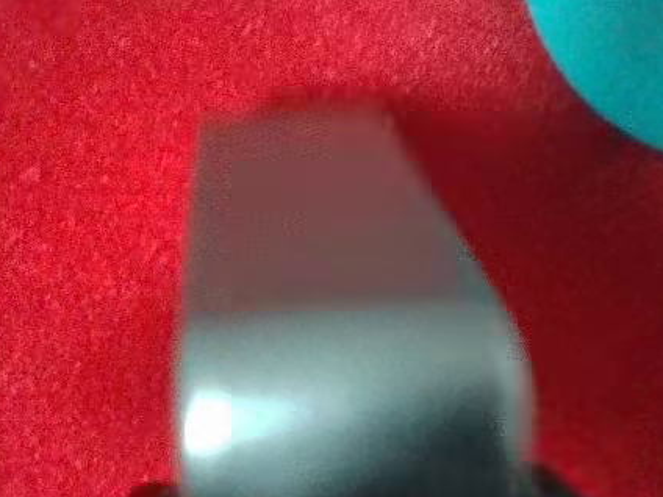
Looking through the camera, the point at (562,219) is about twenty-one centimetres away.
The camera sees the point at (655,133) at a depth of twenty centimetres.
The point at (232,113) appears at a camera distance of twenty centimetres.
The point at (111,96) is at a depth of nineteen centimetres.
The straight-line distance between the point at (562,219) and the point at (196,57) is nine centimetres.
The point at (196,57) appears at a camera distance of twenty centimetres.
